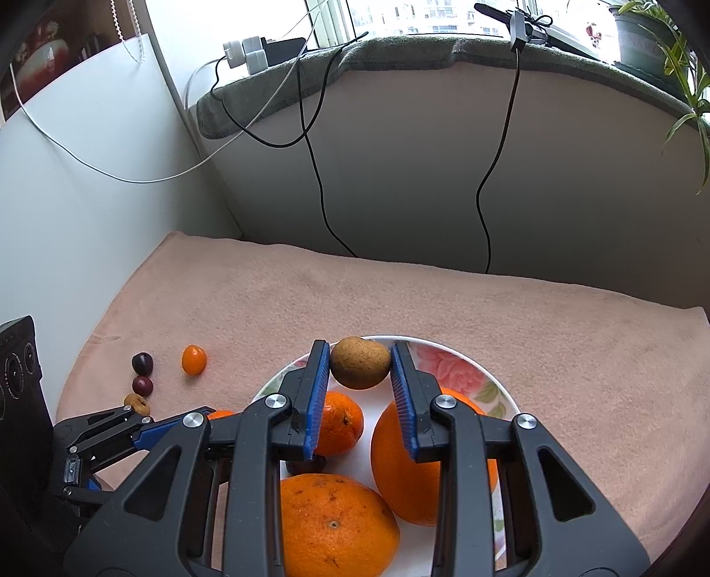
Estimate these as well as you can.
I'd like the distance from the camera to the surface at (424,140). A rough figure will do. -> I'd say 11 inches.
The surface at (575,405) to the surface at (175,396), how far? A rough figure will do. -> I'd say 13 inches.
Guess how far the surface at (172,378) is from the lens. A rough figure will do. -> The depth is 9 inches.
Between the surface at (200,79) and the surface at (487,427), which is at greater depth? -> The surface at (200,79) is the more distant one.
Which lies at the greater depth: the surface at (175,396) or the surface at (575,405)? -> Probably the surface at (175,396).
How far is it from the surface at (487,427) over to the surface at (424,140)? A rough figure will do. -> 12 inches
